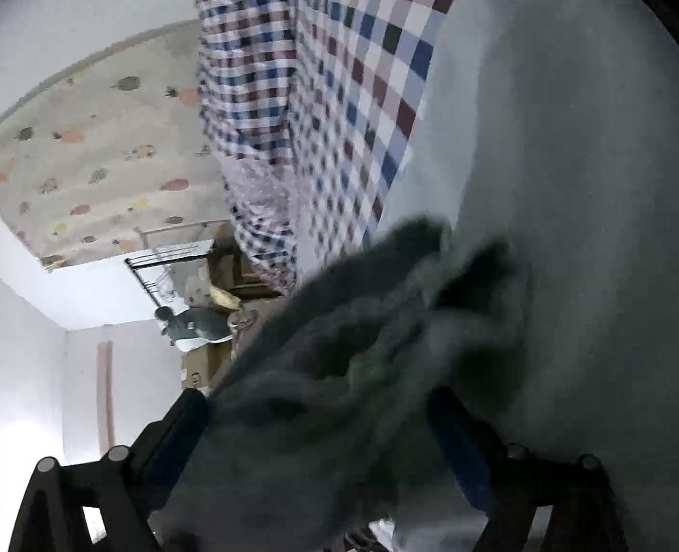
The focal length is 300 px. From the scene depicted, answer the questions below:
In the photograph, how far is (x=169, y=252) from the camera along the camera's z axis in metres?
1.545

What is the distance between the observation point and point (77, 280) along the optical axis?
4.869 feet

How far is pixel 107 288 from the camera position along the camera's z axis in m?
1.661

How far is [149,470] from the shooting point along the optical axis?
0.171 feet

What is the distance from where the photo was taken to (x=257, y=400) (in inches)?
3.95

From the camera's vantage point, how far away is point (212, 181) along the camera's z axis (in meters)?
1.271

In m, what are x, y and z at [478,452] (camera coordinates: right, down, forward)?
(0.038, 0.045, 0.063)

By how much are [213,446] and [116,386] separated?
8.494 ft

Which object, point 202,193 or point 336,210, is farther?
point 202,193

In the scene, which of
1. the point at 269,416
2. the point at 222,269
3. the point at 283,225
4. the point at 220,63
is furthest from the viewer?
the point at 222,269

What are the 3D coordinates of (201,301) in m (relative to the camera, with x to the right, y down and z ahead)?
(-0.863, 0.148, 1.724)

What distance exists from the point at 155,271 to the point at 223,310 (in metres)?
0.487

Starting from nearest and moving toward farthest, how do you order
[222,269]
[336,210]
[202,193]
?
1. [336,210]
2. [202,193]
3. [222,269]

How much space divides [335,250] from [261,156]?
1.422 ft

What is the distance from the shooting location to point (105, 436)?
1.585 meters

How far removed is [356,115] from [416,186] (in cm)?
11.4

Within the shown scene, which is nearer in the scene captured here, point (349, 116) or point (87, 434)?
point (349, 116)

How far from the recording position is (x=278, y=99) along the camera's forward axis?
1.927ft

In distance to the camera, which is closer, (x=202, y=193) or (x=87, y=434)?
(x=202, y=193)

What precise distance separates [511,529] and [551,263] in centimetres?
7.5

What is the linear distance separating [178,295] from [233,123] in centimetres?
139.9

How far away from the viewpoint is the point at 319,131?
379mm

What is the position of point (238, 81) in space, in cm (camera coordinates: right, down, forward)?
(-21.2, -44.5, 53.7)
